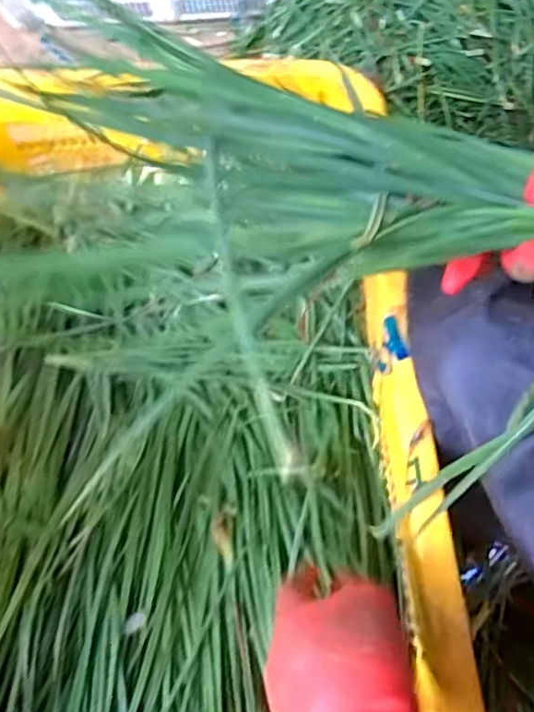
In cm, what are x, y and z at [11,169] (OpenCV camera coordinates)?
(-27.2, -21.7, 66.5)

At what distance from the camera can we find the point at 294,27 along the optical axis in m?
0.969

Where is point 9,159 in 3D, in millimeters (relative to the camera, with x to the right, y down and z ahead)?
(-272, -226, 658)

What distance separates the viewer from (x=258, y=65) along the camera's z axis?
21.78 inches

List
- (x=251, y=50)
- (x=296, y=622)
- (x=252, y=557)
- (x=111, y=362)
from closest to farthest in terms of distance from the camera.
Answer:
(x=296, y=622) → (x=252, y=557) → (x=111, y=362) → (x=251, y=50)

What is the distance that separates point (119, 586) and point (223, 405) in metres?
0.175

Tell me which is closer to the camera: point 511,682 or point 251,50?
point 511,682

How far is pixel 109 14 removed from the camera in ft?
3.412

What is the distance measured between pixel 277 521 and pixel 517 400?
279 mm

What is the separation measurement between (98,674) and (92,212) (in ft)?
1.501

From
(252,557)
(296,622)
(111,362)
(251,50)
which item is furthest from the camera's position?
(251,50)

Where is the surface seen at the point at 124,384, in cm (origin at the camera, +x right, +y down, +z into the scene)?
(-13.9, 1.7, 65.9)

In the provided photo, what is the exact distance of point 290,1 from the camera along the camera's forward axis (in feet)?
3.219

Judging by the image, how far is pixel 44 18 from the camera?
1.049m

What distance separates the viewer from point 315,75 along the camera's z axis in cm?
55.1

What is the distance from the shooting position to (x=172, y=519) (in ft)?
2.013

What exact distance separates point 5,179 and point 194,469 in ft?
1.242

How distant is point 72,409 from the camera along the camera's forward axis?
0.657m

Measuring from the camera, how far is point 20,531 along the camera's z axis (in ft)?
2.000

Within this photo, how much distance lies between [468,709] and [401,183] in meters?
0.305

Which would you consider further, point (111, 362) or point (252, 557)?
point (111, 362)

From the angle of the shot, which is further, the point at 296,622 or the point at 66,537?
the point at 66,537

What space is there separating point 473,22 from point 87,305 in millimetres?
743
